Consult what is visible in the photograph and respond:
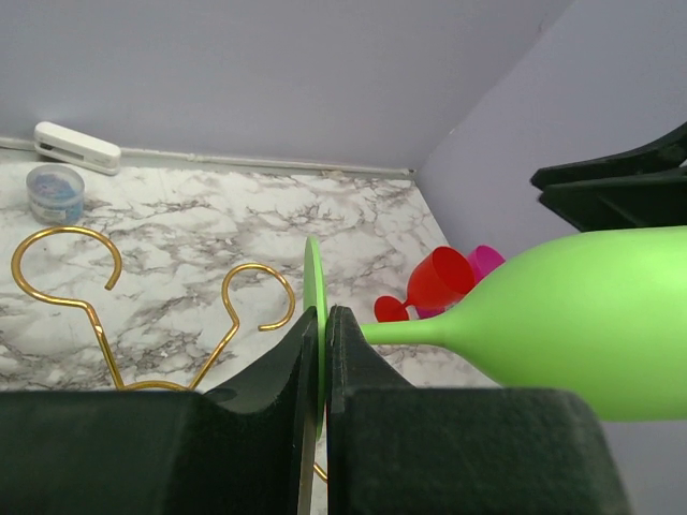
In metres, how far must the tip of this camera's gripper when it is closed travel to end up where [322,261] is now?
0.583

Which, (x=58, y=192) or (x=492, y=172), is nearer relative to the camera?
(x=58, y=192)

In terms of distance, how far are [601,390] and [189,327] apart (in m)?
0.500

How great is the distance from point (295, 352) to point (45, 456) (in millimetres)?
69

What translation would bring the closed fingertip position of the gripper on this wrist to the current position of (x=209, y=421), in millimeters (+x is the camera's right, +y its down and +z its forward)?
(-4, -6, -115)

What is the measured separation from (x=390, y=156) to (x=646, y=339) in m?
0.862

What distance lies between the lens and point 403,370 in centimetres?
69.3

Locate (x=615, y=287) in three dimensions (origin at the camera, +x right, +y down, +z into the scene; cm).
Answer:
(9.3, 0.8, 14.5)

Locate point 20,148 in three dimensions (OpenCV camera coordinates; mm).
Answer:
(-443, -155, 564)

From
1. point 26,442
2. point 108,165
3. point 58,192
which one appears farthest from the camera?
point 108,165

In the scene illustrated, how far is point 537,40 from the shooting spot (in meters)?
0.800

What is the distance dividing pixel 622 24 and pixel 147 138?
0.796 metres

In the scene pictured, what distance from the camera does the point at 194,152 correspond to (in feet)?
2.341

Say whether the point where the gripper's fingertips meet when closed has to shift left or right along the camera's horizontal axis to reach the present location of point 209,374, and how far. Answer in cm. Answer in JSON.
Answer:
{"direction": "left", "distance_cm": 16.7}

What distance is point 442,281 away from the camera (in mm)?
600

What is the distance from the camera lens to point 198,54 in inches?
22.30

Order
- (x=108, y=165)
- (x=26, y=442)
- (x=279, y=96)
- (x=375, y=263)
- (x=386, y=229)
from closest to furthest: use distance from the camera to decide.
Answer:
(x=26, y=442)
(x=108, y=165)
(x=279, y=96)
(x=375, y=263)
(x=386, y=229)

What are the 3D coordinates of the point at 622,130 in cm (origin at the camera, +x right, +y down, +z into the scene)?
(46.4, -22.5, 70.3)

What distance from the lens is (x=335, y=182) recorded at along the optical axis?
0.863 m

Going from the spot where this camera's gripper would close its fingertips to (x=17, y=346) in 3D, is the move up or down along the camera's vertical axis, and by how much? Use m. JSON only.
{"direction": "down", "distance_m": 0.070}

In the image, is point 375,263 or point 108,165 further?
point 375,263

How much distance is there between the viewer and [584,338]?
145 millimetres

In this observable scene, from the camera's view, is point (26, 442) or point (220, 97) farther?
point (220, 97)

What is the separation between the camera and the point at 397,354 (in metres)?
0.706

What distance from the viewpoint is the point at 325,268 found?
72.4cm

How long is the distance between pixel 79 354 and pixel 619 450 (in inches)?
34.21

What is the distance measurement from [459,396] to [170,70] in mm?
655
